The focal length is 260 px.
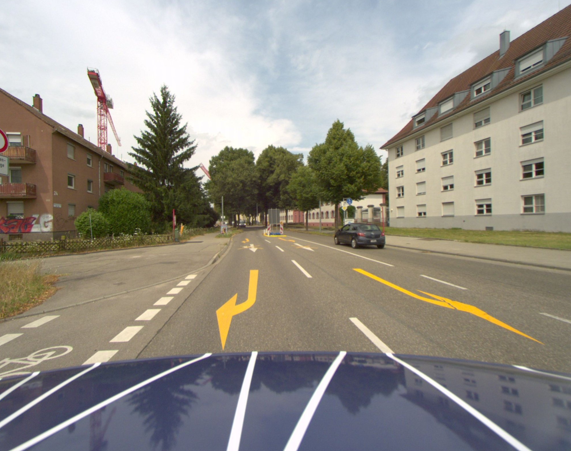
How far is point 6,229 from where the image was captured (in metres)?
18.2

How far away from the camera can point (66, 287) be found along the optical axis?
6.16m

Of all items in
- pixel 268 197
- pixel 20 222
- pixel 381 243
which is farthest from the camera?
pixel 268 197

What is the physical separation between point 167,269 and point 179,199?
22341 millimetres

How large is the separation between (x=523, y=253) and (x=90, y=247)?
823 inches

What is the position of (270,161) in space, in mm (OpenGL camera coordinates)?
(-3400, 13049, -53124)

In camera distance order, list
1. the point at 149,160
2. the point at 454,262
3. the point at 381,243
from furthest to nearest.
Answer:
the point at 149,160 > the point at 381,243 > the point at 454,262

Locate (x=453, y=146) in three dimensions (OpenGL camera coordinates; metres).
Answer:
(16.87, 8.12, -28.91)

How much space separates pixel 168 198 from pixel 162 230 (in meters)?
3.79

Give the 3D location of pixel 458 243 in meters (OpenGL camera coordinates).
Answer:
(10.41, -1.07, -17.43)

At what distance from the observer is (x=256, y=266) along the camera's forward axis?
948 cm

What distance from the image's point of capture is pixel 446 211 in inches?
1187

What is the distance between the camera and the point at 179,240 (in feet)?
62.8

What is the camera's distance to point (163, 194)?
2938 centimetres

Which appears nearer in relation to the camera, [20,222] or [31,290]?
[31,290]

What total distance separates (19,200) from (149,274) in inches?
798

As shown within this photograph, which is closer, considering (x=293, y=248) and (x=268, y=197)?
(x=293, y=248)

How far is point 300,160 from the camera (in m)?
45.5

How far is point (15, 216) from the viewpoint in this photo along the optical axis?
18.4 metres

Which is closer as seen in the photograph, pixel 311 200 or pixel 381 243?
pixel 381 243

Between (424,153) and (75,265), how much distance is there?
35.1 meters

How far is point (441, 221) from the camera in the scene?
30533 mm

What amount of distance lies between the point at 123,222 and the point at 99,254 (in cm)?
1203
